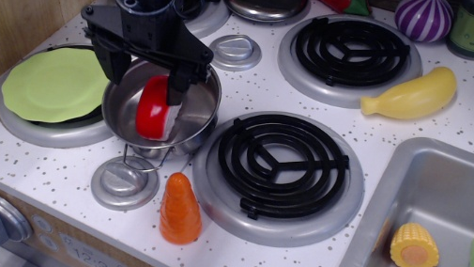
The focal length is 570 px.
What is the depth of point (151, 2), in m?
0.358
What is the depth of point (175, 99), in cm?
44.5
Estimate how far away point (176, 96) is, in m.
0.440
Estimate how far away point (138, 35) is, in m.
0.396
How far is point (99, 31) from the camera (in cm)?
42.2
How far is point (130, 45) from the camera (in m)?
0.426
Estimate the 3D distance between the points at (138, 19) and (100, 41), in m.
0.053
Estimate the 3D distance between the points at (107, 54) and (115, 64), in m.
0.024
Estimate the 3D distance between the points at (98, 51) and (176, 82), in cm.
6.4
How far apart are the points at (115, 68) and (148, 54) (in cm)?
4.2
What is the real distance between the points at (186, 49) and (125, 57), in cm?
8.0
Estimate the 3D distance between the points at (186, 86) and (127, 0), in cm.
8.5
